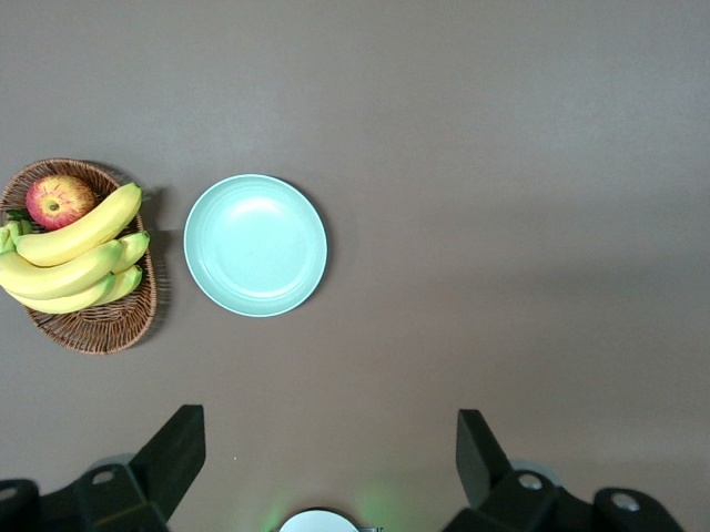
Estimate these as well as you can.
Is the camera more than 13 inches away from the spot at pixel x=208, y=87? True or false?

True.

Between the spot at pixel x=388, y=132 and the spot at pixel x=575, y=315, how far is it in inches? Round it. Say it as you would aloud.

Fifteen inches.

How far off is the spot at pixel x=668, y=140 from whoever took this picture in inches? Round it. Say it as you would aloud.

Twenty-two inches.

30 inches — is the spot at pixel x=650, y=224 closer than that to the camera? True or false?

True.

What's the depth of the spot at pixel x=575, y=315 in this frame in inches? Round it. Say it as you would aloud.

Twenty-four inches.

